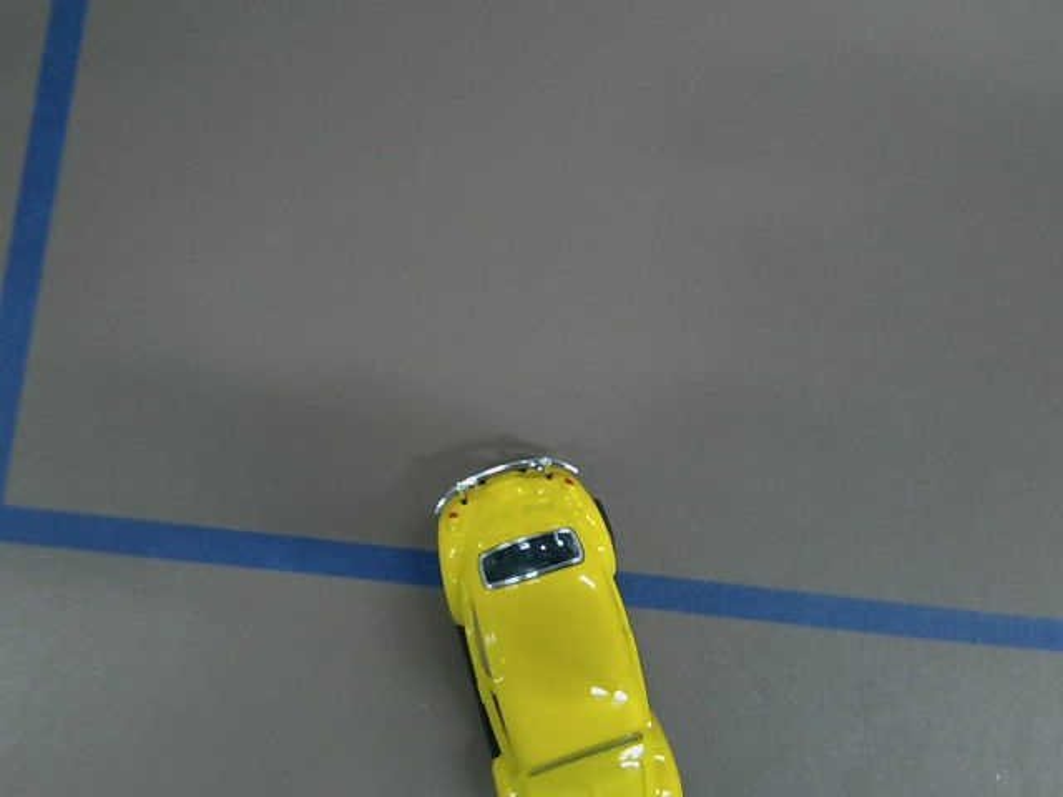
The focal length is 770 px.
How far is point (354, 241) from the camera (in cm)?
22.7
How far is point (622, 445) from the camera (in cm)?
23.1
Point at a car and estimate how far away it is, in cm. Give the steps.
Pixel: (525, 538)
Edge pixels: (467, 663), (626, 620)
Size in the image = √((626 − 467)² + (663 − 620)²) = 165 px
Real size ≈ 4.3 cm
Depth = focal length × real size / size in the image = 770 × 4.3 / 165 = 20.1 cm
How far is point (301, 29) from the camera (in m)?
0.229
